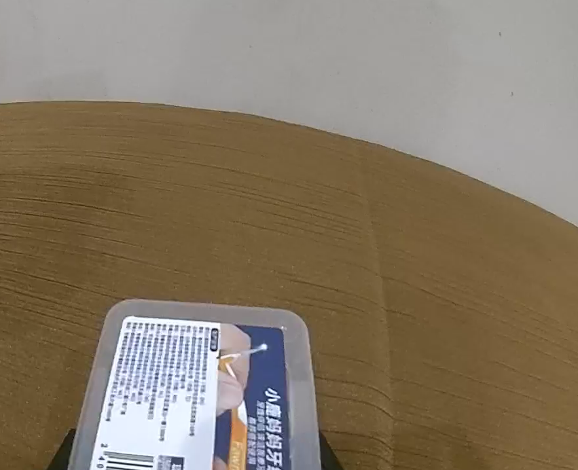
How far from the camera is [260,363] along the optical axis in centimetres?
9.6

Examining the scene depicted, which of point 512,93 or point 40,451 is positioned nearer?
point 40,451

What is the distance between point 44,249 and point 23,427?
0.288 feet

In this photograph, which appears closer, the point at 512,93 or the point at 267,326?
the point at 267,326

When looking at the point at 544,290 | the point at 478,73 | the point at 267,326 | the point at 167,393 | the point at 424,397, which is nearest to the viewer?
the point at 167,393

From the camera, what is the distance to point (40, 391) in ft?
0.35

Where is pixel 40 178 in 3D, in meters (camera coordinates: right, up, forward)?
(-0.141, 0.040, 0.205)

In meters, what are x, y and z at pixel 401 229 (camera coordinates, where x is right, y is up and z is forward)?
(0.060, 0.005, 0.212)

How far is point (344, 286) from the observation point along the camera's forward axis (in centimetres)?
16.9

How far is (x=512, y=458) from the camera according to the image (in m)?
0.12

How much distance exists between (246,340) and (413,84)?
0.847 feet

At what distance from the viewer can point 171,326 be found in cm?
9.8

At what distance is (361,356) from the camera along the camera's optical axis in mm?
141

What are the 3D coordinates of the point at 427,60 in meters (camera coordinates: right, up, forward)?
(0.108, 0.133, 0.274)

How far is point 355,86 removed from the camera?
295mm

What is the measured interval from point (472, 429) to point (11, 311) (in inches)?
7.15

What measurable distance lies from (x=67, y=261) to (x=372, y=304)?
0.13 m

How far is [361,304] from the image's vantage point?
0.531 ft

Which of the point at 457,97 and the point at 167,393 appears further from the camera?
the point at 457,97

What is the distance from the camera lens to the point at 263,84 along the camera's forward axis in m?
0.30

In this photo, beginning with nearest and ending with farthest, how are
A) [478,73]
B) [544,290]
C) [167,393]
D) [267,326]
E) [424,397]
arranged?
[167,393], [267,326], [424,397], [544,290], [478,73]

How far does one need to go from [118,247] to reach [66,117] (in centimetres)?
18.5

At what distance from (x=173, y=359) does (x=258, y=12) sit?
0.27 metres
